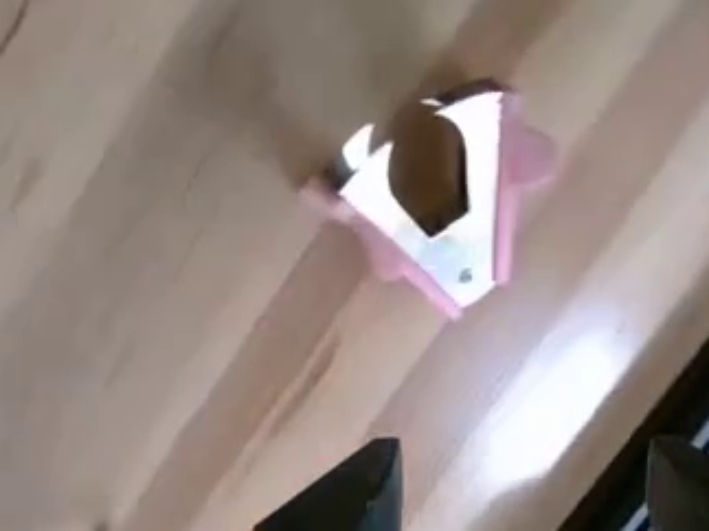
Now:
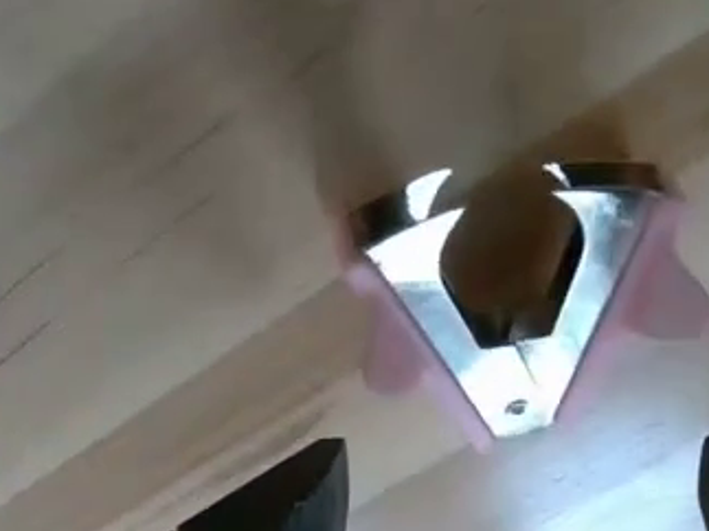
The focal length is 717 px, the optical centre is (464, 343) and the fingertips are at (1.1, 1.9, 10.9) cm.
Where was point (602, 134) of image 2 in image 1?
[451, 71]
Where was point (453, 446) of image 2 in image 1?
[437, 325]
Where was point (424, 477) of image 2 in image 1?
[424, 363]
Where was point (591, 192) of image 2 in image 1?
[459, 102]
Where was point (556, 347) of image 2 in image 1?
[476, 219]
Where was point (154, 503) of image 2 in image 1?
[243, 458]
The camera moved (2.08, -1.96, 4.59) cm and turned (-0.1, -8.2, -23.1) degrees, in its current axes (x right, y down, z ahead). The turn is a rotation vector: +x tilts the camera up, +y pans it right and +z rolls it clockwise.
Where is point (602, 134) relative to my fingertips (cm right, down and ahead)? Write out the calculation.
Same point in image 1: (451, 71)
Lens distortion: small
With the camera's turn undone = (451, 71) rotated by (0.1, 8.2, 23.1) degrees = (662, 102)
Shift in x = 662 - 602 = 60 px
Pixels from centre = 662 - 464 = 198 px
Depth = (focal length · move right - pixels from centre · move ahead) / shift = (717 · 2.08 - 198 · 4.59) / 60 = (1491.36 - 908.82) / 60 = 582.54 / 60 = 9.7 cm
Right of the camera = (x - centre x) · depth / focal length = (602 - 464) · 9.7 / 717 = 1.9 cm
Down from the camera = (y - centre y) · depth / focal length = (134 - 343) · 9.7 / 717 = -2.8 cm
Offset = (right, down, depth) - fingertips = (1.9, -2.8, 9.7) - (1.1, 1.9, 10.9) = (0.8, -4.7, -1.2) cm
Is that point where the fingertips would close? no
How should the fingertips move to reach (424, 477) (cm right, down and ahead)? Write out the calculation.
Same point in image 1: (424, 363)
Lens distortion: small
With the camera's turn undone = (424, 363) rotated by (0.1, 8.2, 23.1) degrees = (520, 365)
Shift in y = 365 - 477 = -112 px
Pixels from centre = 365 - 343 = 22 px
Depth = (focal length · move down - pixels from centre · move ahead) / shift = (717 · (-1.96) - 22 · 4.59) / (-112) = (-1405.32 - 100.98) / (-112) = -1506.3 / (-112) = 13.4 cm
Right of the camera = (x - centre x) · depth / focal length = (424 - 464) · 13.4 / 717 = -0.7 cm
Down from the camera = (y - centre y) · depth / focal length = (477 - 343) · 13.4 / 717 = 2.5 cm
Offset = (right, down, depth) - fingertips = (-0.7, 2.5, 13.4) - (1.1, 1.9, 10.9) = (-1.8, 0.6, 2.5) cm
Is that point where the fingertips would close? no
